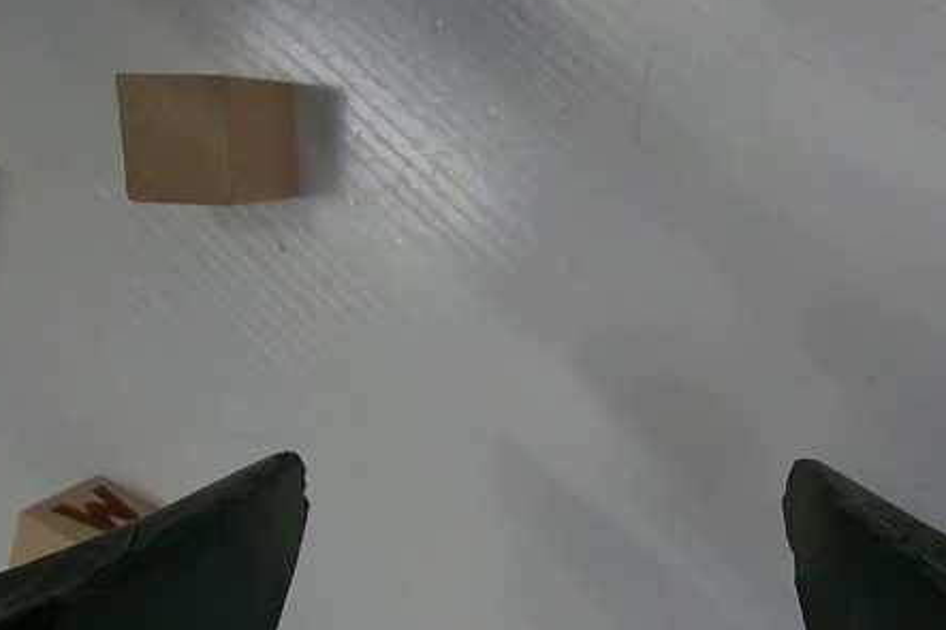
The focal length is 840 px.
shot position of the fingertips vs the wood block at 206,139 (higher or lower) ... lower
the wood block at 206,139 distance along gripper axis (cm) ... 8.5
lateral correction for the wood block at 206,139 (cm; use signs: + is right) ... -8.1
